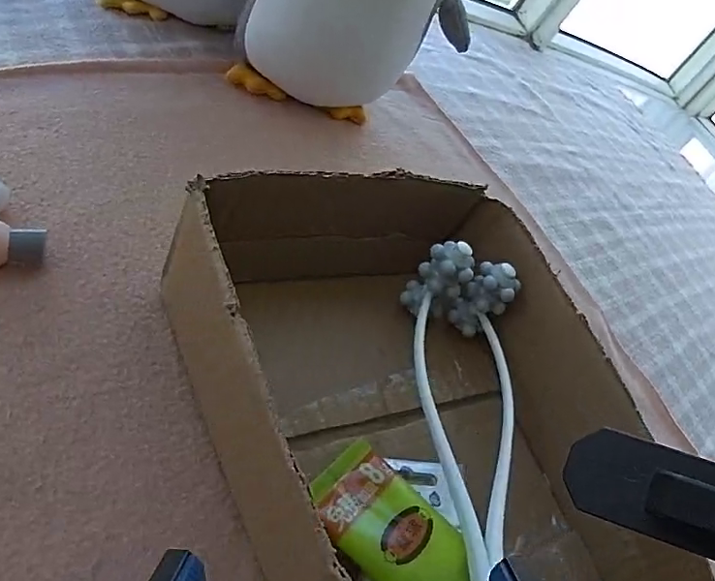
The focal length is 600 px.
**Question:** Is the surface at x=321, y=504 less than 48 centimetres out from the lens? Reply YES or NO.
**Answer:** YES

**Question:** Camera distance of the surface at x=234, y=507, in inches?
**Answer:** 8.2 inches

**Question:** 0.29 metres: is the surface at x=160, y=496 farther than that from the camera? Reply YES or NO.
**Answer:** NO

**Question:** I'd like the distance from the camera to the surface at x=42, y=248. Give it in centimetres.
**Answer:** 22.9 centimetres

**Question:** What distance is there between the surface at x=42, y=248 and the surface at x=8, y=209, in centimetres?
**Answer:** 4.3 centimetres

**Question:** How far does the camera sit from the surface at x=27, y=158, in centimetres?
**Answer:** 27.2 centimetres

